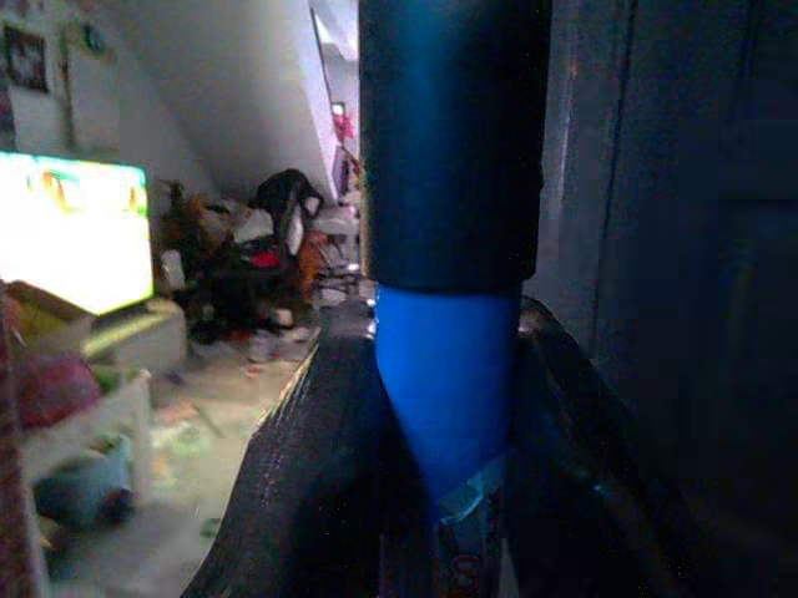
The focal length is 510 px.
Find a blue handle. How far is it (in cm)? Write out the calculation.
Pixel: (447, 400)
Endpoints: (390, 402), (506, 407)
Apparent size = sqrt((506 - 390)^2 + (407 - 402)^2) = 116 px
True size ≈ 1.6 cm
Depth = focal length * true size / apparent size = 510 * 1.6 / 116 = 7.0 cm
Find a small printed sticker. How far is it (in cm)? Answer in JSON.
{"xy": [468, 548], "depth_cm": 7.3}
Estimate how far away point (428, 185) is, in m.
0.060
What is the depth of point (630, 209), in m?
0.616
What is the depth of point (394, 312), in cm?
6.6
